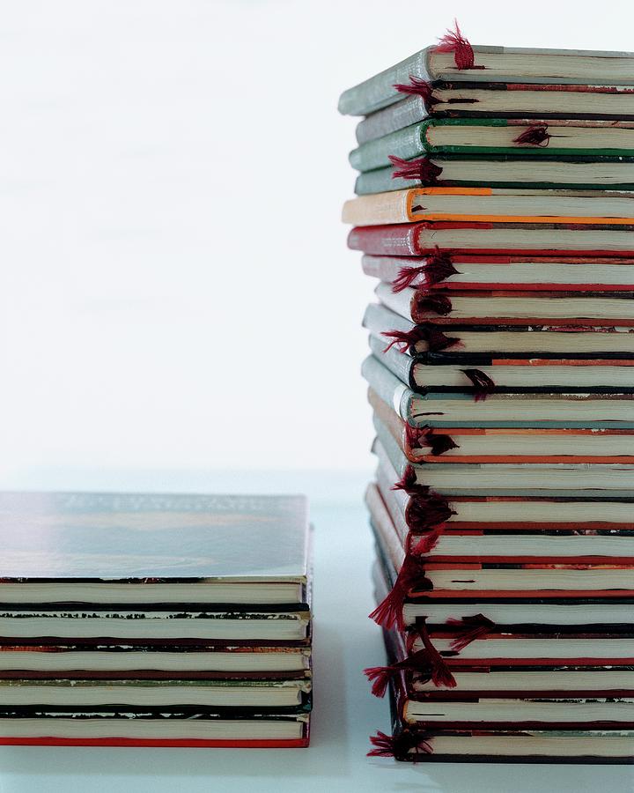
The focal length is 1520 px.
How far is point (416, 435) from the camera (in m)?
0.986
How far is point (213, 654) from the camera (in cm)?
100.8
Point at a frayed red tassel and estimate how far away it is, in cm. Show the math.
Position in the image: (401, 593)
Endpoints: (381, 626), (420, 560)
Span in the image = sqrt((420 - 381)^2 + (626 - 560)^2) = 77 px
Real span: about 5.0 cm
Depth = focal length * real span / span in the image = 1520 * 5.0 / 77 = 98.7 cm
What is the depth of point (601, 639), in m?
1.010
